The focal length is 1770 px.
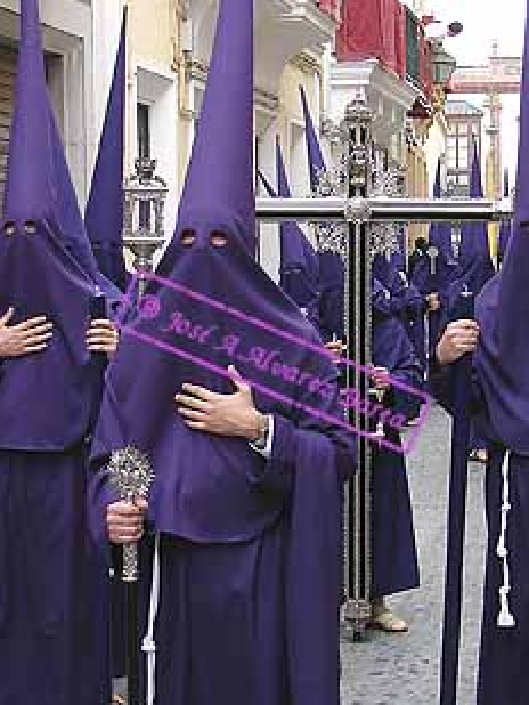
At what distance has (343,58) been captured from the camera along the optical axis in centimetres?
2436

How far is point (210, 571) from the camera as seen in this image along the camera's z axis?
4.19m

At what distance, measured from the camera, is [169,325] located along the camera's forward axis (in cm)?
412

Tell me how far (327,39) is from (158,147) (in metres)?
5.05

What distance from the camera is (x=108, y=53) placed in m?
12.8

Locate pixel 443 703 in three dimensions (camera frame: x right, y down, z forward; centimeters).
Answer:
(57, 112, 562)

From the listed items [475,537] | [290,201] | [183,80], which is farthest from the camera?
[183,80]

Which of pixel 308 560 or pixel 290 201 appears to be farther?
pixel 290 201

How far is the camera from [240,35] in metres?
4.23

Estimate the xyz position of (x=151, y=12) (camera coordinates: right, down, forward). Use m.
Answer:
(-0.90, -2.71, 14.31)

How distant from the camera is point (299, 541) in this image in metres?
4.20

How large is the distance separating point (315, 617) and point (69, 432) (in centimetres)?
191

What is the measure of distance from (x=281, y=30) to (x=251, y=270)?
1391 cm

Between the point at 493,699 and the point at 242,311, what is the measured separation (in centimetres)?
228

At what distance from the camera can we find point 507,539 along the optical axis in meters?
5.85

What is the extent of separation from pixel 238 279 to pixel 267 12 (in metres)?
13.0

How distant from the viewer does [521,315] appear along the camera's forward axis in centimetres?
566

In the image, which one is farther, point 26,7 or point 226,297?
point 26,7

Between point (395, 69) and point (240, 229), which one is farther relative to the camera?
point (395, 69)

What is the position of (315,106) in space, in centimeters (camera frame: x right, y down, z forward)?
(66, -317, 2302)

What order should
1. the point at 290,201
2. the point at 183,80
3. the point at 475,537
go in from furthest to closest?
the point at 183,80
the point at 475,537
the point at 290,201

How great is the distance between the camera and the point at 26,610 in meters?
6.05

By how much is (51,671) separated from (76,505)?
57cm
